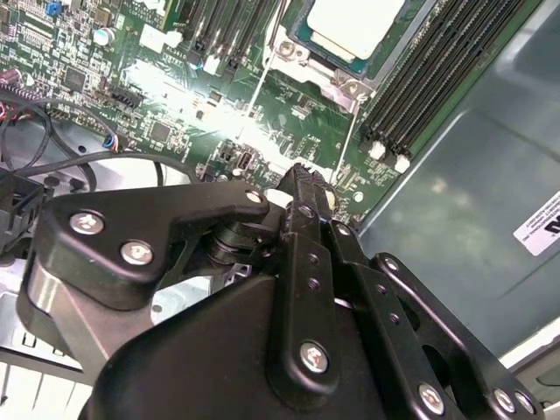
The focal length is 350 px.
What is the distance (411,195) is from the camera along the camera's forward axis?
0.765 feet

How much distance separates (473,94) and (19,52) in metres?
0.28

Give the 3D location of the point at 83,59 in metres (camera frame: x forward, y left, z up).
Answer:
(0.208, 0.118, 0.090)

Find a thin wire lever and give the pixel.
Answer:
(344,151)

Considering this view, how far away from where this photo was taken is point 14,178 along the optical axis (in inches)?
7.75

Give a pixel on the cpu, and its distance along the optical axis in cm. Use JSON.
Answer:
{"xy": [354, 21], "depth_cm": 19.0}

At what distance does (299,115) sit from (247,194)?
127 millimetres

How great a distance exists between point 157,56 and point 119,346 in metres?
0.19

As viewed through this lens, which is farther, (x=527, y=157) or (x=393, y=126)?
(x=393, y=126)

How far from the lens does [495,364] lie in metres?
0.09

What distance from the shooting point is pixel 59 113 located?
0.741ft

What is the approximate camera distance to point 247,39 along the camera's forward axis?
201mm

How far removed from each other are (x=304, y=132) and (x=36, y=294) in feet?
0.62

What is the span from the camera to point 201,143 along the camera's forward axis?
237 millimetres

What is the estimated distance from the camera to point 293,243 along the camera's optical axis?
0.10 m

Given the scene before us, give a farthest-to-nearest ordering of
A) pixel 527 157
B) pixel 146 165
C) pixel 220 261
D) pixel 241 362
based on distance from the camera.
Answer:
pixel 146 165 > pixel 527 157 > pixel 220 261 > pixel 241 362

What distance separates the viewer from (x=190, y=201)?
0.310 feet

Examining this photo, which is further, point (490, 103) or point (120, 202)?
point (490, 103)

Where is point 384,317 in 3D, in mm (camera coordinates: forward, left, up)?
(83, -25, -26)
